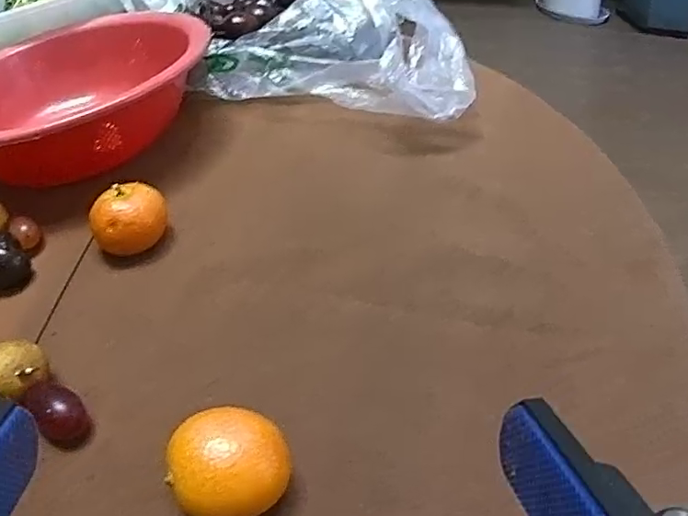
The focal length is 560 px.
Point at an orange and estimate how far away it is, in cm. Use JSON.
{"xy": [226, 458], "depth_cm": 14.9}
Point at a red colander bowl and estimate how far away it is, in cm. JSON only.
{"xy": [1, 113], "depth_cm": 37.6}
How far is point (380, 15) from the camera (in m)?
0.36
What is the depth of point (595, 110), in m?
1.27
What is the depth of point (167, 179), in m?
0.32
